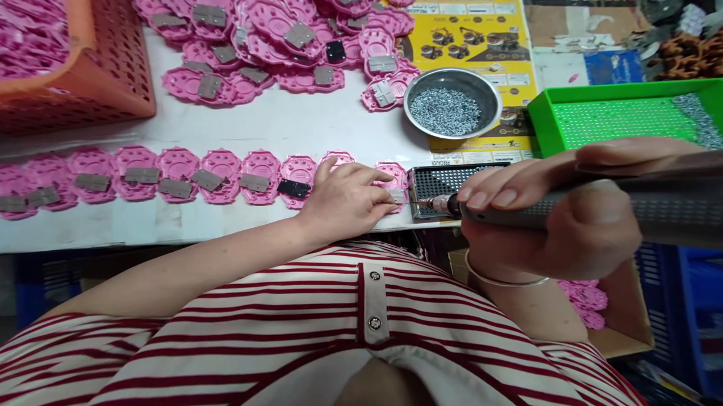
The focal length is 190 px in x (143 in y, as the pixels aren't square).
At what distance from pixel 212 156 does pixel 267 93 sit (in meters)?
0.142

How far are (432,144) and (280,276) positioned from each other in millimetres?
290

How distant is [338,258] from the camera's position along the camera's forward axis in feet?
0.609

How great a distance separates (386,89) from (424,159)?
0.141 meters

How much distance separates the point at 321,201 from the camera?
0.193 meters

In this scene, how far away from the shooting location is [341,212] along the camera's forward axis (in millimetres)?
179

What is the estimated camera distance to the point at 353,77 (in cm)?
28.7

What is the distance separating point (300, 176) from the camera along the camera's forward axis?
10.41 inches

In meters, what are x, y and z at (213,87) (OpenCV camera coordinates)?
(-0.195, -0.201, 0.255)

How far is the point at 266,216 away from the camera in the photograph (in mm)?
261

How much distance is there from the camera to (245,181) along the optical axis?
252 millimetres

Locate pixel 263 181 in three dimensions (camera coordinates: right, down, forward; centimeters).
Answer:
(-12.9, -3.7, 25.0)

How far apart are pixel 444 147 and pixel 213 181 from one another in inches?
12.85

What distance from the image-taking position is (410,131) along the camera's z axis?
0.282 meters

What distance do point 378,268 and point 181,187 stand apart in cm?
28.2

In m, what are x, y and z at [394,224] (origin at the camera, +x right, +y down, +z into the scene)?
(0.045, 0.039, 0.264)

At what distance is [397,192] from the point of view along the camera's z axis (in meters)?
0.258
